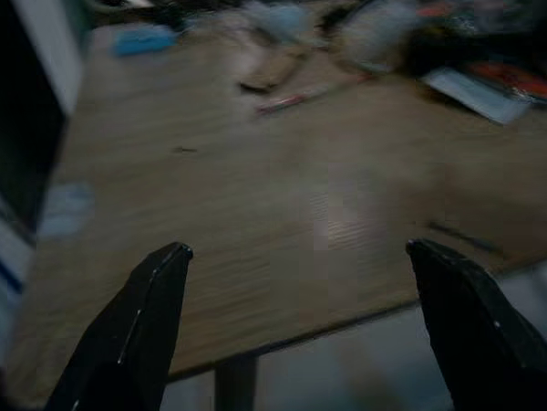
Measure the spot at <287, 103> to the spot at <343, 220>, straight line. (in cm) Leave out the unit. 18.4
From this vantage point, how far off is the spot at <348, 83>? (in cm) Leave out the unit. 41.7
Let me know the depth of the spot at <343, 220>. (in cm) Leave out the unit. 23.6
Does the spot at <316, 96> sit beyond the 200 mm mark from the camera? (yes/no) Yes
